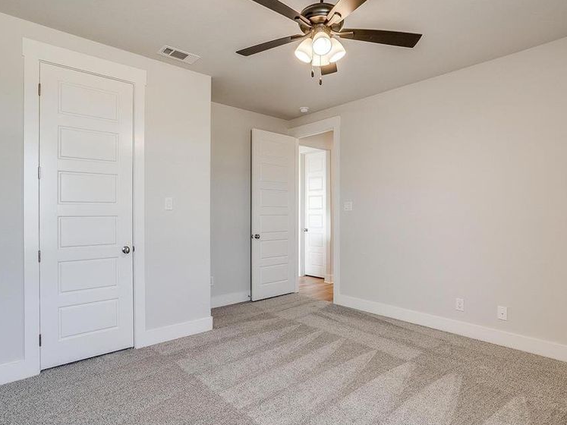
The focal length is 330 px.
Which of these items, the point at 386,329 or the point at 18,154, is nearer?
the point at 18,154

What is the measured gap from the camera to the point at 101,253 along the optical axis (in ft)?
9.03

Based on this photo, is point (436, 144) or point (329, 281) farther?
point (329, 281)

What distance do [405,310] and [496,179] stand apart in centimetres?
167

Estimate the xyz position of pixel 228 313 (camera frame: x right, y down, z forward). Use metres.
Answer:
(-0.67, 1.24, 3.96)

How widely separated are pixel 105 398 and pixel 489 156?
12.2ft

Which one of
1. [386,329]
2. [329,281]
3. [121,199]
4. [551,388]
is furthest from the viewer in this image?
[329,281]

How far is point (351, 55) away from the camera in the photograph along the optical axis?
9.66 feet

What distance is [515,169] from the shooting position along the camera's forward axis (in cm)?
298

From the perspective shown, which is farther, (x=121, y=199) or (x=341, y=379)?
(x=121, y=199)

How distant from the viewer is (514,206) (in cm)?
299

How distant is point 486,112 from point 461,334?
2.18 metres

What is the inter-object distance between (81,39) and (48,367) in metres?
2.65

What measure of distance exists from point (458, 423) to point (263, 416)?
1.14m

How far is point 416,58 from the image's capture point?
3.04 metres

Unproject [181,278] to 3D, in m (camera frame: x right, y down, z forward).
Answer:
(-1.02, 0.66, 3.22)

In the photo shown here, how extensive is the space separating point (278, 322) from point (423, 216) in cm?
198

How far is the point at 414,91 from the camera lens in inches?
145

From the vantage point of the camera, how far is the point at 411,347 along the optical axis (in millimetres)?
2975

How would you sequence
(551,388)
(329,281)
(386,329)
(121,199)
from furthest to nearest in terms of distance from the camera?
(329,281) > (386,329) > (121,199) > (551,388)

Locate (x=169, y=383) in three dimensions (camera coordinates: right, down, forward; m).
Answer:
(-0.82, 1.24, 2.33)

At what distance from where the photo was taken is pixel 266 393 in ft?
7.25

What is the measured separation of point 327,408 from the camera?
2044 millimetres
